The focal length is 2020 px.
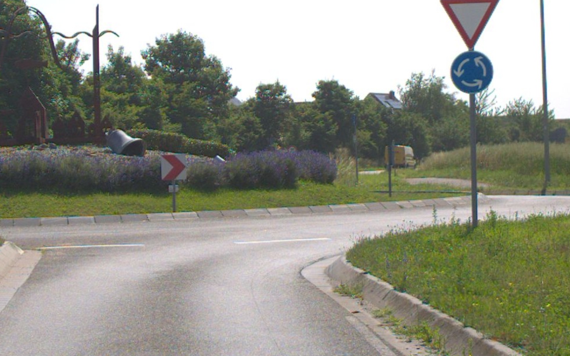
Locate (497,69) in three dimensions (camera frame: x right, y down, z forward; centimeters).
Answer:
(297, -150, 2835)

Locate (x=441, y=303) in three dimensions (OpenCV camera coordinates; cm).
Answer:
(131, 104, 1688)

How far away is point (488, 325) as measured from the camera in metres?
14.7

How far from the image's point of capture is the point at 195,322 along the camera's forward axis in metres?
16.9

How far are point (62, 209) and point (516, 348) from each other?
2873 cm

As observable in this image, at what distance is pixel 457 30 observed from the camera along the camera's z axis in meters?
28.4

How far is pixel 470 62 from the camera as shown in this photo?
2804 centimetres

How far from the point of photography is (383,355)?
13.5 m

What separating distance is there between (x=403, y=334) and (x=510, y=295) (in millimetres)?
1557

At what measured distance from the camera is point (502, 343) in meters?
13.7

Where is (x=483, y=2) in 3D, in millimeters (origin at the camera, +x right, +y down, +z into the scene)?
(2769, -2437, 28365)

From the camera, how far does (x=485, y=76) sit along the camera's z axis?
28.4m

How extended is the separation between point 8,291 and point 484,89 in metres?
9.32

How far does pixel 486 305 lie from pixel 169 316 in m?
3.34

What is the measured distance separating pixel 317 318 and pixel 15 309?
9.95 ft

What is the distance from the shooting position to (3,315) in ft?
58.0

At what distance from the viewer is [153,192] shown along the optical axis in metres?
42.4
